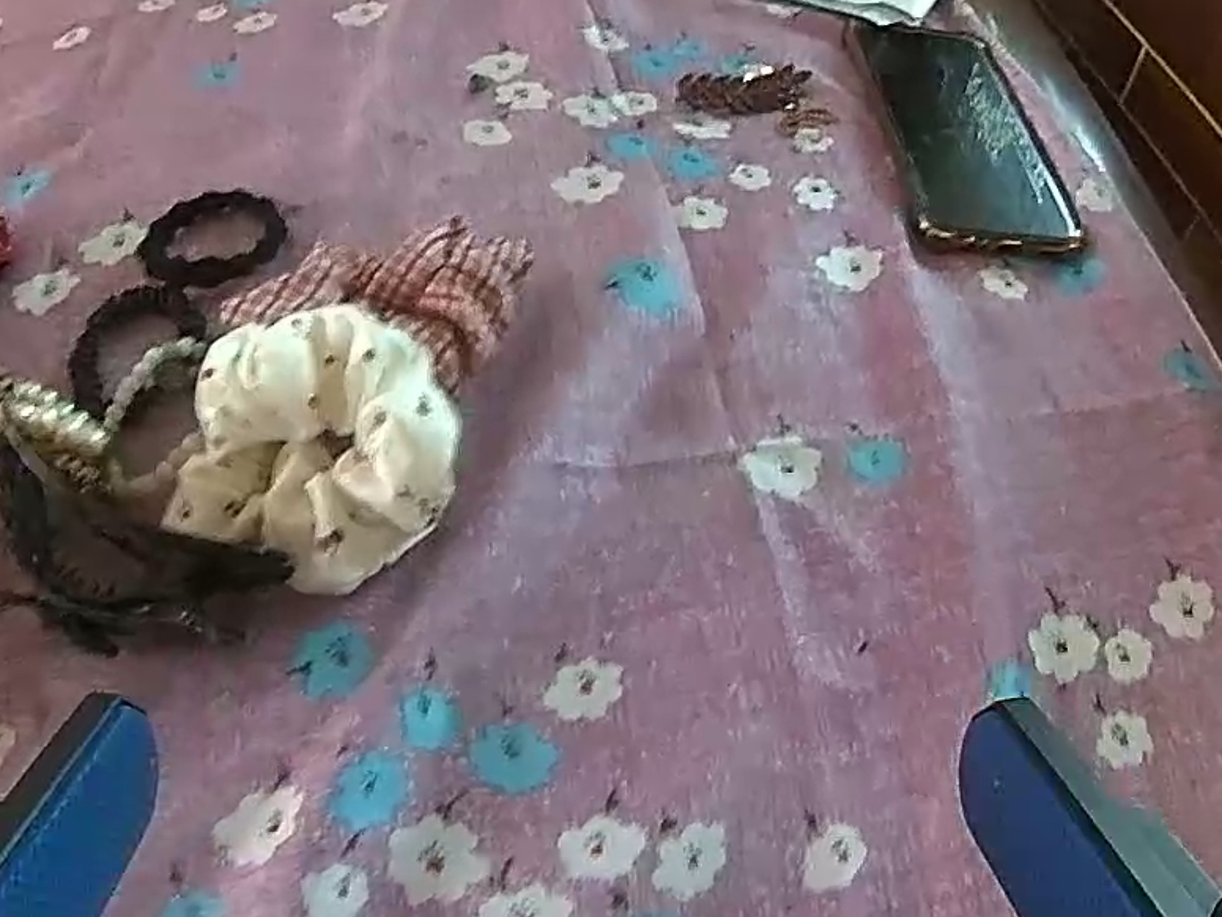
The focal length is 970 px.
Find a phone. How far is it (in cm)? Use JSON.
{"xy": [983, 185], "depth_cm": 37.5}
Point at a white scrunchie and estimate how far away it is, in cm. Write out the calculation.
Pixel: (326, 440)
Edges: (269, 549), (381, 320)
Apparent size = √((381 - 269)² + (549 - 320)²) = 255 px
Real size ≈ 7.1 cm
Distance = focal length × real size / apparent size = 970 × 7.1 / 255 = 27.0 cm
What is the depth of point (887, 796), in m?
0.239
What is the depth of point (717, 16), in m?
0.454
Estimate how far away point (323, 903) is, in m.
0.219
